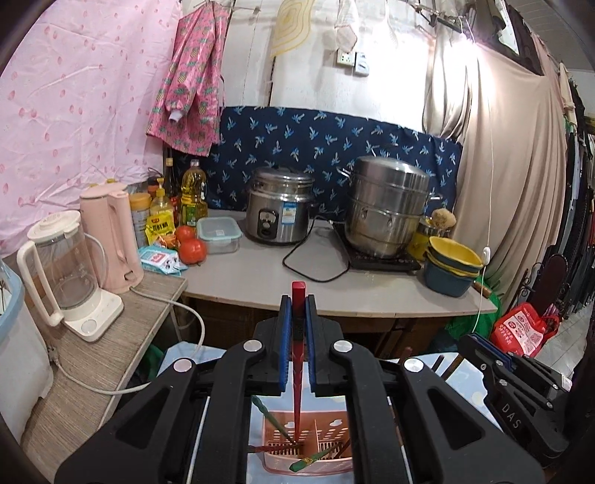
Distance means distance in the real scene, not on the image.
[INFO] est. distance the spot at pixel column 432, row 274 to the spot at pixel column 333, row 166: 62cm
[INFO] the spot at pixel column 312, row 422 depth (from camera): 22cm
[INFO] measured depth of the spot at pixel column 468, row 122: 73cm
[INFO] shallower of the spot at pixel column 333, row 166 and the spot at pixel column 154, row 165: the spot at pixel column 154, row 165
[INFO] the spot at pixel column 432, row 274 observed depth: 67cm
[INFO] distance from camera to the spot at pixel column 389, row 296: 63cm
